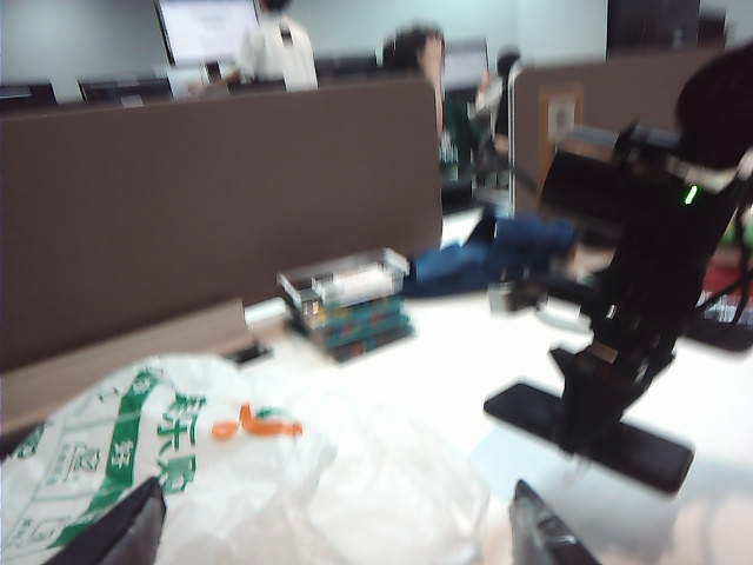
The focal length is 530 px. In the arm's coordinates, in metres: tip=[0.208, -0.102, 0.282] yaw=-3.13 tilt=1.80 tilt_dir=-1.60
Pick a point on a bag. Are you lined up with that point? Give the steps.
Bag: at (237, 472)
Where the gripper would land, going straight down: below the picture
Error right in the picture ≈ -0.096 m
Error up in the picture ≈ 0.189 m
Picture right, in the arm's axes = (cos(yaw), sin(yaw)) = (cos(-3.13), sin(-3.13)) = (-1.000, -0.012)
Picture up, in the arm's axes = (-sin(yaw), cos(yaw)) = (0.012, -1.000)
Move = error right × picture right + error up × picture up = -0.096 × (-1.000, -0.012) + 0.189 × (0.012, -1.000) = (0.098, -0.188) m
Target = tip + move = (0.208, -0.102) + (0.098, -0.188) = (0.306, -0.290) m
Distance to move = √(0.098² + (-0.188)²) = 0.212 m
Lined up (within 0.02 m)? 0.212 ≥ 0.02, so no
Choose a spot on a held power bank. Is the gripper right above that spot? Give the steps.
Held power bank: at (641, 447)
Where the gripper would land, going straight down: below the picture
Error right in the picture ≈ 0.163 m
Error up in the picture ≈ 0.252 m
Picture right, in the arm's axes = (cos(yaw), sin(yaw)) = (cos(-3.13), sin(-3.13)) = (-1.000, -0.012)
Picture up, in the arm's axes = (-sin(yaw), cos(yaw)) = (0.012, -1.000)
Move = error right × picture right + error up × picture up = 0.163 × (-1.000, -0.012) + 0.252 × (0.012, -1.000) = (-0.160, -0.254) m
Target = tip + move = (0.208, -0.102) + (-0.160, -0.254) = (0.048, -0.356) m
Distance to move = √((-0.160)² + (-0.254)²) = 0.300 m
Lined up (within 0.02 m)? 0.300 ≥ 0.02, so no
